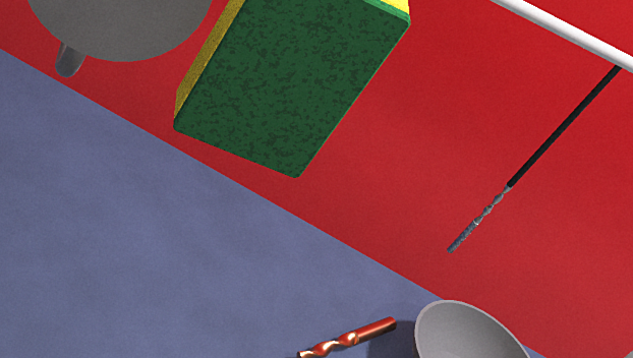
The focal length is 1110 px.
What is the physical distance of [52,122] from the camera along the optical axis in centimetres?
88.9

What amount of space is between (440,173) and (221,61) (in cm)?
67.4

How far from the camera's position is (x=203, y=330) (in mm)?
820

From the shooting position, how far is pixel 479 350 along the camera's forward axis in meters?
0.95

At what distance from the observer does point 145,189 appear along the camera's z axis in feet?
2.93

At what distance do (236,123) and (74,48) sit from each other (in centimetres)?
7.9

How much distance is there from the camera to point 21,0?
1088 mm

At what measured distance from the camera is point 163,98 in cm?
112.8

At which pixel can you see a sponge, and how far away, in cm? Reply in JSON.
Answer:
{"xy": [290, 59], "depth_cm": 47.5}

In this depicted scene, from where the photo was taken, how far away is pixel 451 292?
3.983 ft

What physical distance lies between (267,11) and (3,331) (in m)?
0.37

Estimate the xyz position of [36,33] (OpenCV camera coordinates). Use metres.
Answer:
(-0.280, -0.146, 1.107)

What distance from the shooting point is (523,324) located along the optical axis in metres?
1.22

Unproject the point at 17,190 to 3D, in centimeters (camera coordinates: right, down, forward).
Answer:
(-22.2, 0.9, 81.9)
